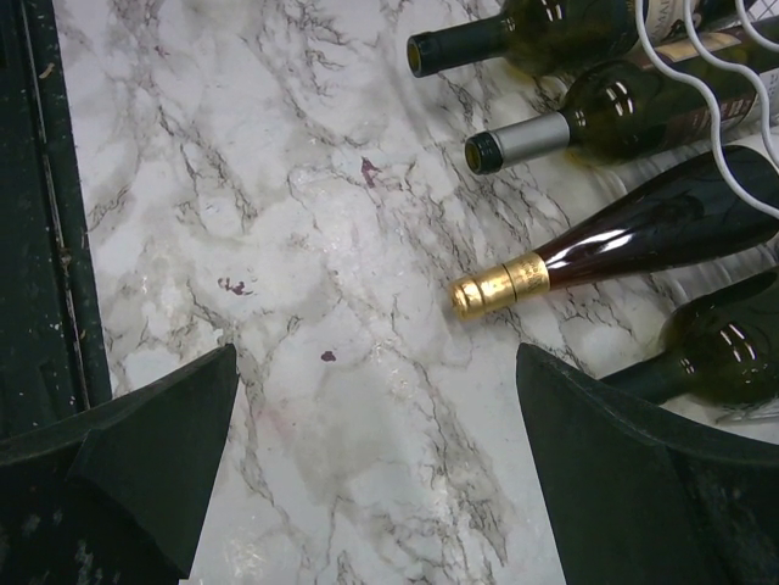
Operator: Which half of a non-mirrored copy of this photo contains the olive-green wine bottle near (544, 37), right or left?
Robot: right
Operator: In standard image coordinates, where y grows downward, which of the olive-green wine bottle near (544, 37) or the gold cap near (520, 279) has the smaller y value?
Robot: the olive-green wine bottle
